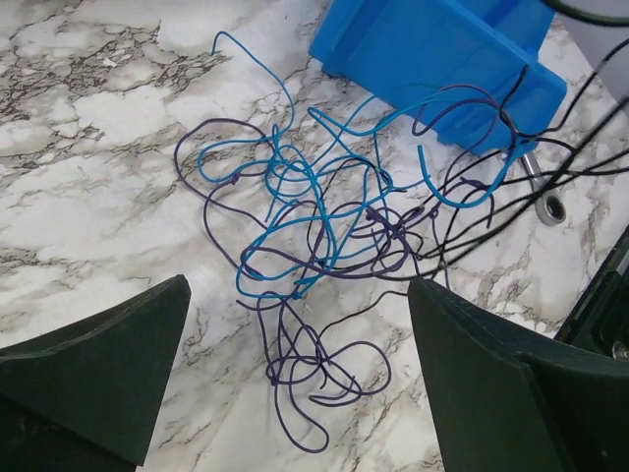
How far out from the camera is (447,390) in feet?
0.360

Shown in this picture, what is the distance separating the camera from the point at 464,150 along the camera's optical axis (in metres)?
0.404

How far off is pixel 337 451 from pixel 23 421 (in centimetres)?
23.1

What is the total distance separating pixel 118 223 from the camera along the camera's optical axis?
0.242 metres

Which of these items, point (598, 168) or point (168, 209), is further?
point (598, 168)

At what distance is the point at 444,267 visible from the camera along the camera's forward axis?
34.4cm

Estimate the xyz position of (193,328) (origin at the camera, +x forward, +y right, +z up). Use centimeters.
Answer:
(24.2, -7.8, -5.6)

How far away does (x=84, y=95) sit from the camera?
256mm

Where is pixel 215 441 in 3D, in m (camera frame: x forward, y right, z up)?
(0.228, -0.061, -0.120)

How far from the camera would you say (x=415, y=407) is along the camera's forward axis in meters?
0.291

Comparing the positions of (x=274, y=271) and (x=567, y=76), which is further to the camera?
(x=567, y=76)

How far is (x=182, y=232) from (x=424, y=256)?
7.96 inches

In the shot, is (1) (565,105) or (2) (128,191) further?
(1) (565,105)

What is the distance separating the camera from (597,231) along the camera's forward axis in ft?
1.521

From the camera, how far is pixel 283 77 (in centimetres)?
33.2

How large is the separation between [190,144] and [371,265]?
166mm
